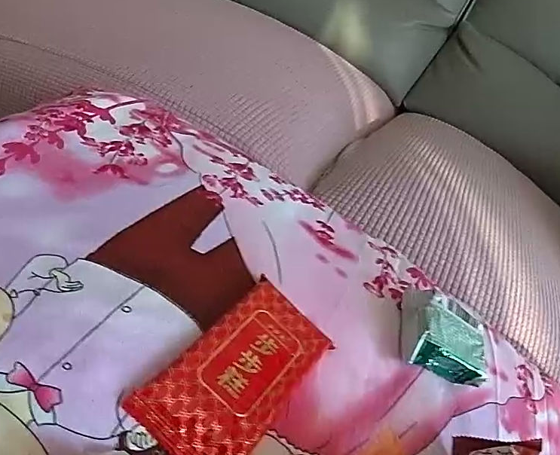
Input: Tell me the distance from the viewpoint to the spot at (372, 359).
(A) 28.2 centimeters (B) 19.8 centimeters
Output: A
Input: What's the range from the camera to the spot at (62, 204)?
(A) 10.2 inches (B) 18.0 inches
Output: A
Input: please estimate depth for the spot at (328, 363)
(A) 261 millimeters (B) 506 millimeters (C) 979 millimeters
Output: A
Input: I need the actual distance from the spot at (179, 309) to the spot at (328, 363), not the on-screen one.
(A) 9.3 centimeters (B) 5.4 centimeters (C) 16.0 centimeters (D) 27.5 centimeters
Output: A
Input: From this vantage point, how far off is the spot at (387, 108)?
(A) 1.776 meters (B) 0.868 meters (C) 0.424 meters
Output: B
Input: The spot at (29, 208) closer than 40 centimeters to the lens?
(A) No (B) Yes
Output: B
